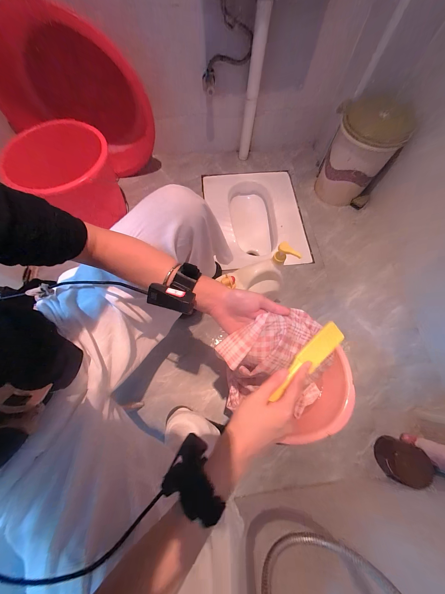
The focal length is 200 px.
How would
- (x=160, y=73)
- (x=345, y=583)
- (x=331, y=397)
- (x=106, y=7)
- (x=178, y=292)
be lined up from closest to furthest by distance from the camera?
1. (x=178, y=292)
2. (x=345, y=583)
3. (x=331, y=397)
4. (x=106, y=7)
5. (x=160, y=73)

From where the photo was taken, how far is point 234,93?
32.43 inches

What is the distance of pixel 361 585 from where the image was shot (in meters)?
0.331

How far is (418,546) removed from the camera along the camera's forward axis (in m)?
0.397

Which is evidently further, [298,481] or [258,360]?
[298,481]

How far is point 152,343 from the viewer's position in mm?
545

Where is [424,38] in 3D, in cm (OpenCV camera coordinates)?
(63.2, -80.7, 63.9)

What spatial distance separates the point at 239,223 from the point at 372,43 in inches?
28.81

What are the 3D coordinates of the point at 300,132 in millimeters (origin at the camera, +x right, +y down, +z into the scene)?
(373, -790, 982)

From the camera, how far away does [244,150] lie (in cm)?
104.5

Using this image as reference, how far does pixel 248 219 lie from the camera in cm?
106.3

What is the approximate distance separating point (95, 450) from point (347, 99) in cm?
136.1

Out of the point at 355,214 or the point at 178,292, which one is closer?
the point at 178,292

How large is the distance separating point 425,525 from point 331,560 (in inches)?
9.93

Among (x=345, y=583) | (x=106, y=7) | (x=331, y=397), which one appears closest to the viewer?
(x=345, y=583)

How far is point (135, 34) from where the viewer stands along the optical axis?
2.350ft

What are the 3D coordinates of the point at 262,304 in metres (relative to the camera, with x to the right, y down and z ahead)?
(0.064, 0.012, 0.329)

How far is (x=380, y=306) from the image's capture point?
0.808 m

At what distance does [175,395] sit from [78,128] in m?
0.979

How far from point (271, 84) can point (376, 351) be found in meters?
1.122

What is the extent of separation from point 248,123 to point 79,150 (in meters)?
0.718

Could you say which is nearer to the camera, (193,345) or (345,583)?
(345,583)

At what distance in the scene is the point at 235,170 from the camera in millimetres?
1129
